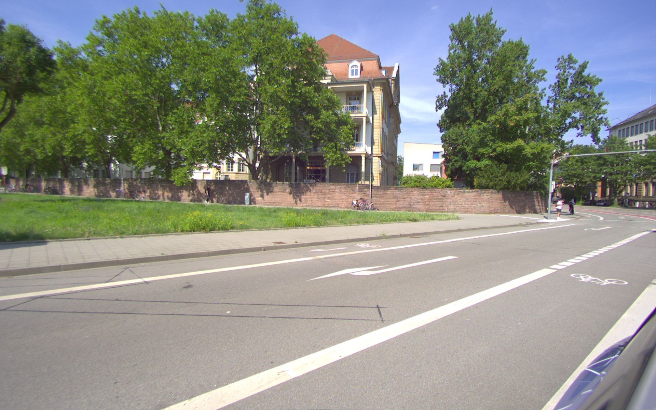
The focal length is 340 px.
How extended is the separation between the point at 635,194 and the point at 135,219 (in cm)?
10252

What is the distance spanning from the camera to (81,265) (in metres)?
6.96

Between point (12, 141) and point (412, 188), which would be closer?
point (412, 188)

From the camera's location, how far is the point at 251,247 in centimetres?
946

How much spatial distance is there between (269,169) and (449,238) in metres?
35.9

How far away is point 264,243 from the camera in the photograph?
10047 millimetres

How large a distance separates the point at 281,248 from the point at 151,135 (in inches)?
1161

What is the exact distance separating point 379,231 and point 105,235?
9.62 metres

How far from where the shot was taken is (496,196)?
32656 mm

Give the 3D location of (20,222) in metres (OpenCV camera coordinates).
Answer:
(-9.57, 0.67, 10.71)

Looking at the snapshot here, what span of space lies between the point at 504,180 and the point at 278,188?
21.6 m

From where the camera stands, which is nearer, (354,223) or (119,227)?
(119,227)

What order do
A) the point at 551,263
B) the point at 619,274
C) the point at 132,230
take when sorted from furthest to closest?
the point at 132,230 → the point at 551,263 → the point at 619,274

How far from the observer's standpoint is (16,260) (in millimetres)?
6911

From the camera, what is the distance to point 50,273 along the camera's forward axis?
6403mm

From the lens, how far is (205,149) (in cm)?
2908

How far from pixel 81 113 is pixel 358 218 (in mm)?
34755

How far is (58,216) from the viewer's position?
11.8 m

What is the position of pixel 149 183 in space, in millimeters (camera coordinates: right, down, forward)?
(-19424, -1845, 37863)

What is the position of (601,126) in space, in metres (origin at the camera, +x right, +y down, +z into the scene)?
(25.64, -6.57, 31.24)

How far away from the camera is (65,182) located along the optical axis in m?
45.9

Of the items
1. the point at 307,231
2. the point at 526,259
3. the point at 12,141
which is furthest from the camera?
the point at 12,141
